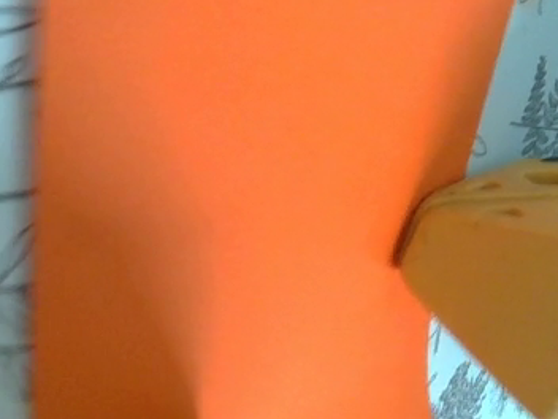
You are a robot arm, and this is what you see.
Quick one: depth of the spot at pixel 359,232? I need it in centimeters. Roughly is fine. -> 11 centimeters
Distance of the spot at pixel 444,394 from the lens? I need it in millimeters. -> 172 millimeters
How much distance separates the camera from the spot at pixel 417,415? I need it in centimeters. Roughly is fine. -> 16 centimeters
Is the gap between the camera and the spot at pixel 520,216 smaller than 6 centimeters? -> no
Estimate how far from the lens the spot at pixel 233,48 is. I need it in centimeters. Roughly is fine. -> 7 centimeters
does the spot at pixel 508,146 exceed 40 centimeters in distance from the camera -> no
